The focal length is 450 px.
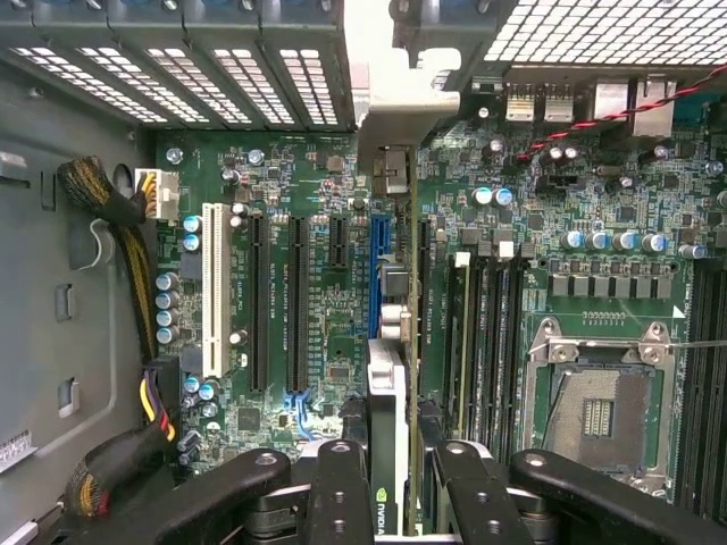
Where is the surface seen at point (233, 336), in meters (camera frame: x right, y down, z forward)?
(-0.064, 0.029, 0.221)

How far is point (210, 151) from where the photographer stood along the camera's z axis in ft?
0.745

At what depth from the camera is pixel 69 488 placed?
0.565ft

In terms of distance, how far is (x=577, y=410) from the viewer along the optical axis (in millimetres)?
231

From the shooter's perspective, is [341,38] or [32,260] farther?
[32,260]

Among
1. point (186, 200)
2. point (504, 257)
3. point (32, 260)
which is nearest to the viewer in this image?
point (32, 260)

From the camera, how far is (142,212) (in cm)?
18.4

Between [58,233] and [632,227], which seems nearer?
[58,233]

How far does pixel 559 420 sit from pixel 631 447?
0.135 feet

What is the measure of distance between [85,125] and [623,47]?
0.216 meters

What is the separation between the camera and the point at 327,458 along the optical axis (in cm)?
10.3

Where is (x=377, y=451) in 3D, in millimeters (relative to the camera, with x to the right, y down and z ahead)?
(4, 51, 131)

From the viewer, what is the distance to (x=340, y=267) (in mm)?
220

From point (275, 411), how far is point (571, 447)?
15.7 cm

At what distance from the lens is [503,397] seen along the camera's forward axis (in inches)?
9.08

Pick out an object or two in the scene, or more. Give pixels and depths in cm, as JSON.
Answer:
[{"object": "processor socket", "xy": [595, 409], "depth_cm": 23.2}, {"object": "green motherboard", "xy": [318, 294], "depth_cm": 23.1}, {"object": "gpu", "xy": [386, 413], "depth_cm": 13.2}]

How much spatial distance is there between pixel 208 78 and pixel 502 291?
0.163m

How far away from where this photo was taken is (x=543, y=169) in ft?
0.735
